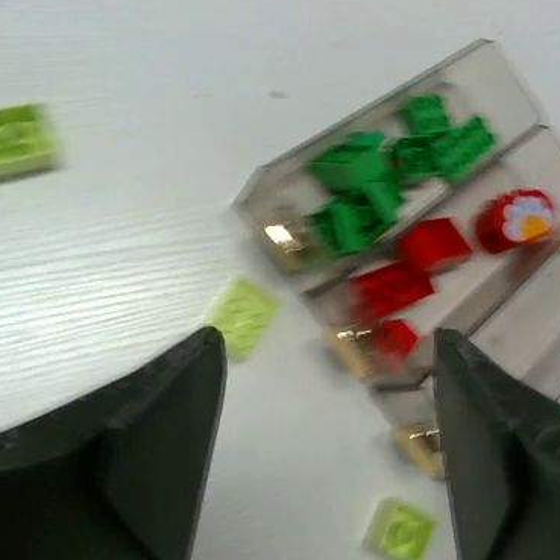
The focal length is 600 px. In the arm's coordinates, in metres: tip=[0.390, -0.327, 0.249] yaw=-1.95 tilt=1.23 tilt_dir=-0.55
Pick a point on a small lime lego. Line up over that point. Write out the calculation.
Small lime lego: pixel (243, 314)
Going straight down, the gripper lands at: (164, 408)
Gap right in the image ~ 0.039 m
Gap up in the image ~ 0.056 m
Image right, in the arm's axes = (cos(yaw), sin(yaw)) = (cos(-1.95), sin(-1.95)) = (-0.370, -0.929)
Image up, in the arm's axes = (-sin(yaw), cos(yaw)) = (0.929, -0.370)
Move = gap right * image right + gap up * image up = 0.039 * (-0.370, -0.929) + 0.056 * (0.929, -0.370) = (0.038, -0.057) m
Goal = tip + move = (0.390, -0.327) + (0.038, -0.057) = (0.428, -0.384) m
Distance to move = sqrt(0.038**2 + (-0.057)**2) = 0.069 m
Lined up to begin with (within 0.02 m)? 0.069 >= 0.02, so no
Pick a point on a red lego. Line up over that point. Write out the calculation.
Red lego: pixel (431, 246)
Going straight down, the gripper lands at: (164, 408)
Gap right in the image ~ 0.162 m
Gap up in the image ~ 0.113 m
Image right, in the arm's axes = (cos(yaw), sin(yaw)) = (cos(-1.95), sin(-1.95)) = (-0.370, -0.929)
Image up, in the arm's axes = (-sin(yaw), cos(yaw)) = (0.929, -0.370)
Move = gap right * image right + gap up * image up = 0.162 * (-0.370, -0.929) + 0.113 * (0.929, -0.370) = (0.045, -0.192) m
Goal = tip + move = (0.390, -0.327) + (0.045, -0.192) = (0.435, -0.519) m
Distance to move = sqrt(0.045**2 + (-0.192)**2) = 0.197 m
Lined up to begin with (within 0.02 m)? 0.197 >= 0.02, so no
